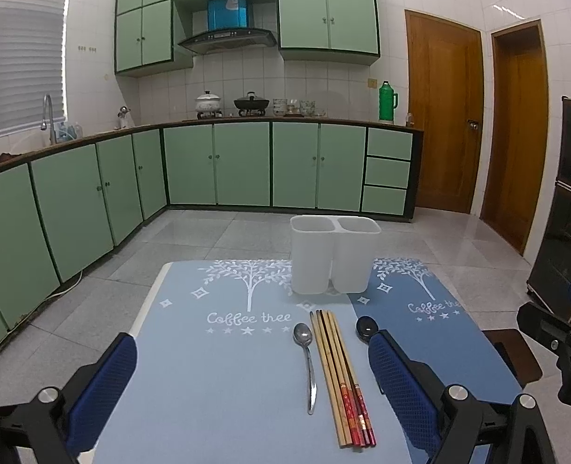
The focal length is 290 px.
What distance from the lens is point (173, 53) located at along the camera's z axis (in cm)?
201.4

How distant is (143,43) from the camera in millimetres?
1949

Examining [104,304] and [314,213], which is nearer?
[104,304]

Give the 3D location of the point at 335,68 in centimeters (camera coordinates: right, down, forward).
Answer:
(50.8, -153.1, 235.5)

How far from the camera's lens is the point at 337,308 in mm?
469

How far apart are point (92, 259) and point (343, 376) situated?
5.460 feet

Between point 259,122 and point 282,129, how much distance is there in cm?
18.6

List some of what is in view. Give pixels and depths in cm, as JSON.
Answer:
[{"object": "white two-compartment utensil holder", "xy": [334, 255], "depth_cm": 48.3}, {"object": "metal spoon", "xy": [307, 362], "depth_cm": 35.6}]

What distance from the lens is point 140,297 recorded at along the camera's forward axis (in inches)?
50.13

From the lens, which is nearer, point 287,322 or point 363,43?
point 287,322

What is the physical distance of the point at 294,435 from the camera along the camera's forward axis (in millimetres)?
255

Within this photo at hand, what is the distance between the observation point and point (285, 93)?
98.17 inches

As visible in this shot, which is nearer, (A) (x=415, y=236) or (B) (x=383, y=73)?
(A) (x=415, y=236)

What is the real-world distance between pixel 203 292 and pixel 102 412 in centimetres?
43.8

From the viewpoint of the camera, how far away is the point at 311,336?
15.72 inches

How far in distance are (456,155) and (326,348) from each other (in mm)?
2933

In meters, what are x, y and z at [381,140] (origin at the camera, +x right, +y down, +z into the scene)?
(0.753, -0.710, 2.065)

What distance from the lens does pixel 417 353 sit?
14.46 inches
